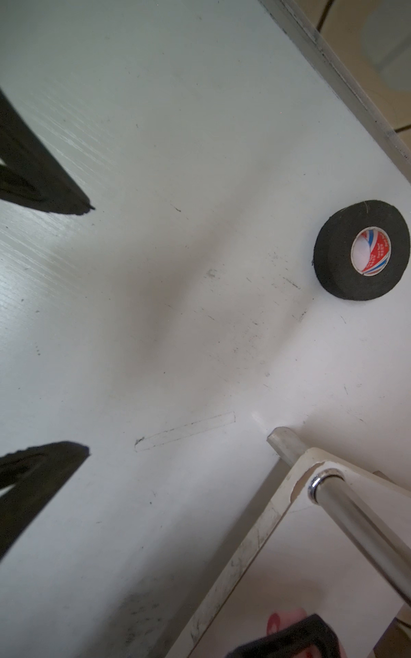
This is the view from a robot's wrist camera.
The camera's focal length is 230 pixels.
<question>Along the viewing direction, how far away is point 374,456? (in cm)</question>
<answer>28.4 centimeters.</answer>
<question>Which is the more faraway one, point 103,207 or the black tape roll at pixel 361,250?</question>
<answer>The black tape roll at pixel 361,250.</answer>
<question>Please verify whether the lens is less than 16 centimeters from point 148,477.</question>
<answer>Nope.</answer>
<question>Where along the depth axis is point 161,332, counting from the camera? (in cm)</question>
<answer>19.2 centimeters.</answer>
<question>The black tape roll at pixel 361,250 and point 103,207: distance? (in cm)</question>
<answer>22.3 centimeters.</answer>
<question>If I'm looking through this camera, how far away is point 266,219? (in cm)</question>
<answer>19.9 centimeters.</answer>
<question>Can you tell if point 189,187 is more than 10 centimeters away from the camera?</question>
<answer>Yep.</answer>
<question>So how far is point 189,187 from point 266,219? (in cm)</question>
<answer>6.6 centimeters.</answer>
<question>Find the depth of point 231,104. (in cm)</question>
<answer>17.7 centimeters.</answer>
